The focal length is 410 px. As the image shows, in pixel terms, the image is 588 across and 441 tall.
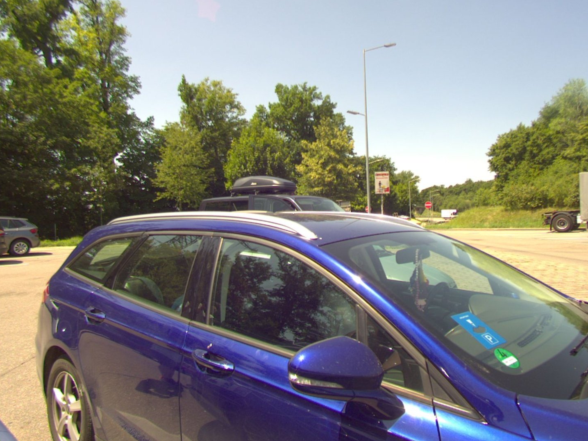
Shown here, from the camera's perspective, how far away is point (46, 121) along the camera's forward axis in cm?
2566

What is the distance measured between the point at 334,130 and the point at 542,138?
108ft

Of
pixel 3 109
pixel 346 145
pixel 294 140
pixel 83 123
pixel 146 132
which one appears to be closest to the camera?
pixel 346 145

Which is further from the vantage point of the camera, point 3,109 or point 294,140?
point 294,140

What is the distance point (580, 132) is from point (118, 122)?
42491 mm

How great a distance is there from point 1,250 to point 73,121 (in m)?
17.9

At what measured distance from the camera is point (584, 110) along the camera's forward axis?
40778mm

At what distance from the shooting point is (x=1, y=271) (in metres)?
11.7

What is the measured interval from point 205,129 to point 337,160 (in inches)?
1066

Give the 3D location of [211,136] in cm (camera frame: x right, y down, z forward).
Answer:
(-881, -875, 4371)

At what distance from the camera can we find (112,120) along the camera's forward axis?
115ft

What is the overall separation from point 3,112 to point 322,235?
30.0m

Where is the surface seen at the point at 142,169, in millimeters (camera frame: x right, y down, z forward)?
(-13762, -4558, 37498)

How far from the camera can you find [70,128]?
29490 mm

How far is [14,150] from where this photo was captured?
25.1 m

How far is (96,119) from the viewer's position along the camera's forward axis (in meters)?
31.8

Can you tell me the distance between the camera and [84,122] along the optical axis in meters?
32.5

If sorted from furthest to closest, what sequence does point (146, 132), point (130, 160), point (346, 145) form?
point (146, 132) > point (130, 160) > point (346, 145)

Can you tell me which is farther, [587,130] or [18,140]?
[587,130]

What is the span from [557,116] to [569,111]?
508 cm

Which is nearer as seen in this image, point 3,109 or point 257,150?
point 3,109

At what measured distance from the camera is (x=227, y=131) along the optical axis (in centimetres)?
5081

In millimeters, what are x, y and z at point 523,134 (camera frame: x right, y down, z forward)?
(26636, -9756, 46528)
